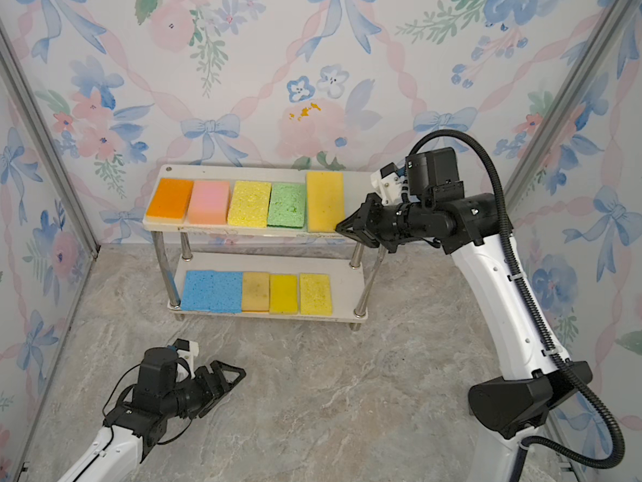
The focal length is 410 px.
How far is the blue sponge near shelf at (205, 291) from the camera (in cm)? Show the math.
Physical size ≈ 11.7 cm
Opposite edges: (182, 291), (228, 291)
Size in pixels = 228 - 182 = 46 px
Depth = focal length · physical size / size in pixels = 410 · 11.7 / 46 = 104.3 cm
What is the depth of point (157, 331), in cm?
104.3
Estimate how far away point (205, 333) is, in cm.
104.4
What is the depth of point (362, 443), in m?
0.868
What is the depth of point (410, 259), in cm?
121.0
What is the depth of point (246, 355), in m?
1.004
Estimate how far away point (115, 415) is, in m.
0.619
